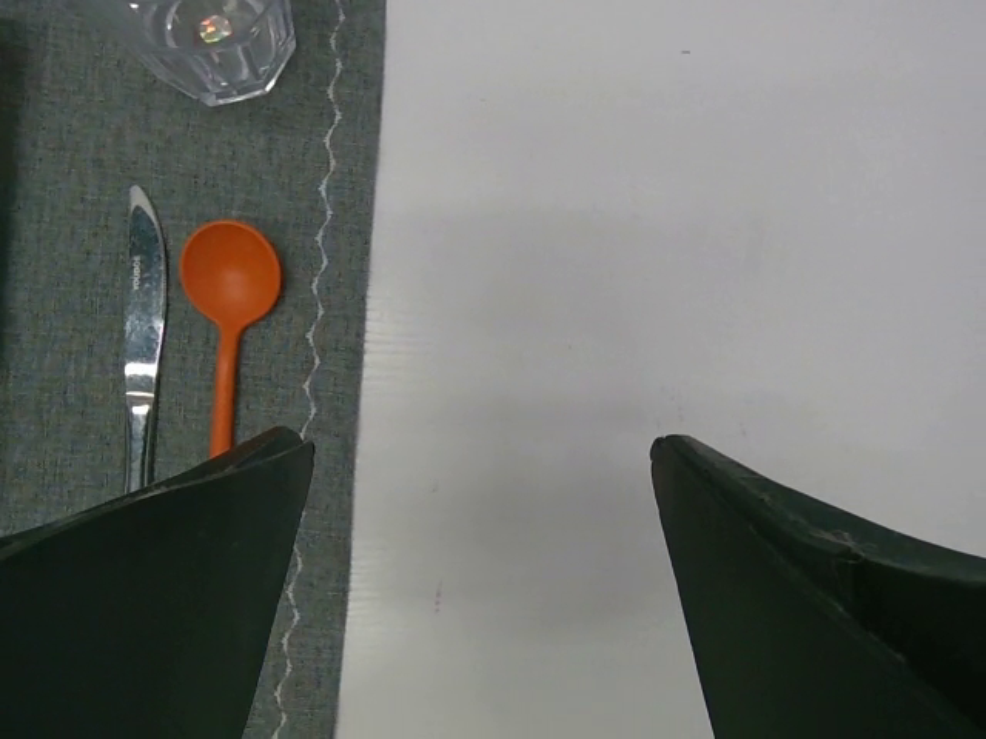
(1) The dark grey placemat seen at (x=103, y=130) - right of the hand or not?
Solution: no
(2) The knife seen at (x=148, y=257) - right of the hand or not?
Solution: no
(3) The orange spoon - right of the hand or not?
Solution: no
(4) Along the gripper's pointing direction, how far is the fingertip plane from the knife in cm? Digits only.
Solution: 12.0
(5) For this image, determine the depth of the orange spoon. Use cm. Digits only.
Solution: 25.4
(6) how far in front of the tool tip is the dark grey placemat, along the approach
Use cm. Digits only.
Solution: 16.2
